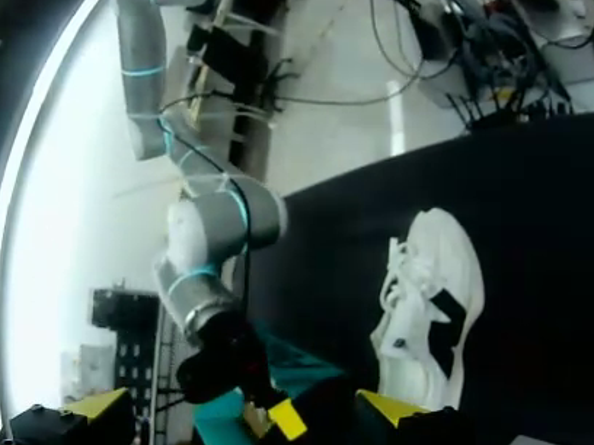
The range from the camera to point (56, 223) is 239.0 centimeters.
The range from the camera to point (197, 325) is 37.0 centimeters.
The range from the camera to point (275, 112) is 298.1 centimeters.
The range from the camera to point (355, 307) is 52.7 centimeters.
